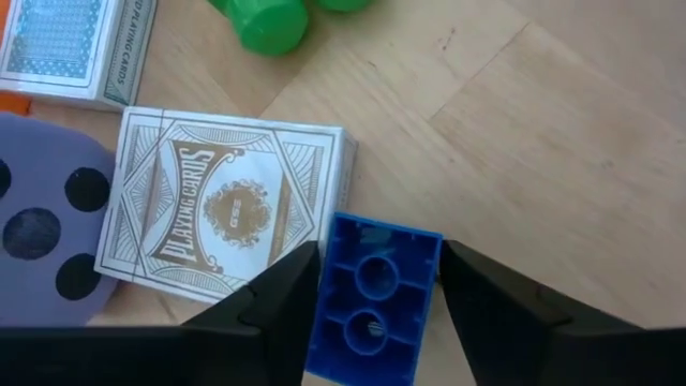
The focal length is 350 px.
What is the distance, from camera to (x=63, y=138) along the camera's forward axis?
0.390 feet

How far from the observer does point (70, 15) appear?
14.1 cm

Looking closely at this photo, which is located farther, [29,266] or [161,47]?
[161,47]

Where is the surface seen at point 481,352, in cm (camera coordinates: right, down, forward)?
(3.2, 3.6, 8.0)

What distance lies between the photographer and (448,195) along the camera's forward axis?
118 millimetres

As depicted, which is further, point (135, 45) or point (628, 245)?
point (135, 45)

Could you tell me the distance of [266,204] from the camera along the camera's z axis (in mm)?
114

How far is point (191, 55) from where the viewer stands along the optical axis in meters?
0.147

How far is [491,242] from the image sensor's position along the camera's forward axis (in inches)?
4.49

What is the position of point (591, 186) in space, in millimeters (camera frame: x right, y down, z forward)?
(78, -3, 109)

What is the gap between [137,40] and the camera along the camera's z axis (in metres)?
0.152

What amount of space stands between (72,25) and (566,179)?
196mm

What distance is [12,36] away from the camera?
14.7 cm

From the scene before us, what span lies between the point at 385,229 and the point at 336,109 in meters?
0.051

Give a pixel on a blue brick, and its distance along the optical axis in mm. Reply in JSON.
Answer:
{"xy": [373, 295], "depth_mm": 99}

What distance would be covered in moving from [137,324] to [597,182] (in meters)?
0.179

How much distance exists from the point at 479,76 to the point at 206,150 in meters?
0.099

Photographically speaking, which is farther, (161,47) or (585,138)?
(161,47)
